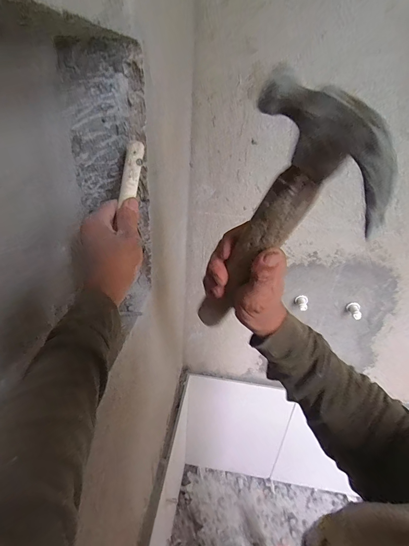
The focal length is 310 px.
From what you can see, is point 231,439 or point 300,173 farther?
point 231,439

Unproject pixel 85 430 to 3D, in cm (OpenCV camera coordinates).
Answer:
(-9.6, 12.7, 24.9)

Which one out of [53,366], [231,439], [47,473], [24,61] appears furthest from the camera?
[231,439]

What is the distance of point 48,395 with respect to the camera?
0.770 feet

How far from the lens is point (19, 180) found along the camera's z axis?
1.030 feet

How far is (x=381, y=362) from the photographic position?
0.963m

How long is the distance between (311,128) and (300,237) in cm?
61.4

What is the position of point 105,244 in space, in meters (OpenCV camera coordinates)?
(-0.107, -0.031, 0.334)

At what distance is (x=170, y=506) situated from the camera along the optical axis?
1.240 metres

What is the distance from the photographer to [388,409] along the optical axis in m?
0.347

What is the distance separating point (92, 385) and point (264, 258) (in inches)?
7.33

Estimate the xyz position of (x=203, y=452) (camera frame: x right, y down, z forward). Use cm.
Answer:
(-0.6, 81.8, 140.4)

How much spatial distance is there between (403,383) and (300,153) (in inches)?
42.28

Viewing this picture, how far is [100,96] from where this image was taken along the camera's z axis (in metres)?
0.380

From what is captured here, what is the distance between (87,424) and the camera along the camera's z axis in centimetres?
25.3

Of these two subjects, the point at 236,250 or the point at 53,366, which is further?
the point at 236,250

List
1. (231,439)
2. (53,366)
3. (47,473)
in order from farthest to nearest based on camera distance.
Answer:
(231,439) → (53,366) → (47,473)

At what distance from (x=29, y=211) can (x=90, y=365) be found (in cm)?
18.2

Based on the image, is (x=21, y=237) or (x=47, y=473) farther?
(x=21, y=237)

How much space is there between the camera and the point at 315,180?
0.218 metres

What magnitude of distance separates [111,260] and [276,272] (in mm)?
173

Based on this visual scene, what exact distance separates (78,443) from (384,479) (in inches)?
12.41

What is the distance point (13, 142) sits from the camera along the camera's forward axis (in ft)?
0.988
